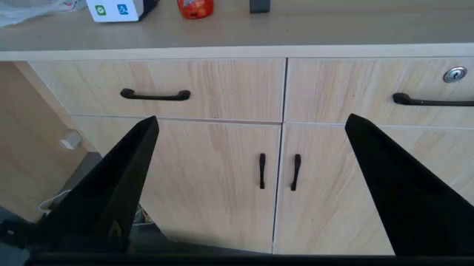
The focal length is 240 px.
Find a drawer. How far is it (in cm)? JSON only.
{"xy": [234, 87], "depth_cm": 38.0}
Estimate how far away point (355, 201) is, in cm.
65.1
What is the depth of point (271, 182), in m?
0.59
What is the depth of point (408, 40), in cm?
32.5
